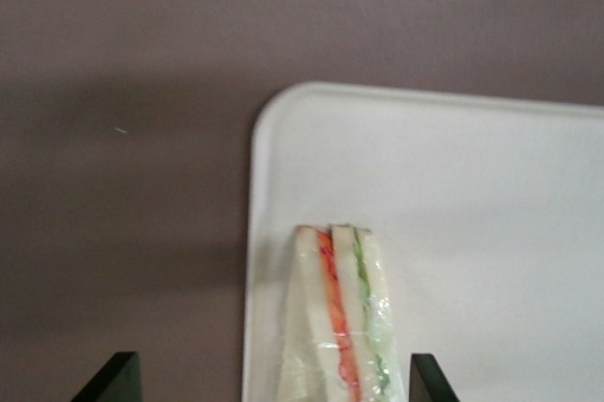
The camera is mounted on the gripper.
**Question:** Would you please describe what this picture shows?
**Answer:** A slightly blurry view from above shows a sandwich in clear wrapping on a white tray, which rests on a brownish surface, with two dark gripper tips at the bottom edge.

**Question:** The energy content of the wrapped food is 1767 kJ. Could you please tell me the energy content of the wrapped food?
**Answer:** 1767 kJ

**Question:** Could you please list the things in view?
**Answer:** Wrapped sandwich, white tray, brownish surface, dark gripper tips

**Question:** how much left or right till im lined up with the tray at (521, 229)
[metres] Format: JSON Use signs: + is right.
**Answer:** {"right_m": 0.148}

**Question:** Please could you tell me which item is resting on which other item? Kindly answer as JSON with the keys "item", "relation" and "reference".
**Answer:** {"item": "sandwich", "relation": "on", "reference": "white tray"}

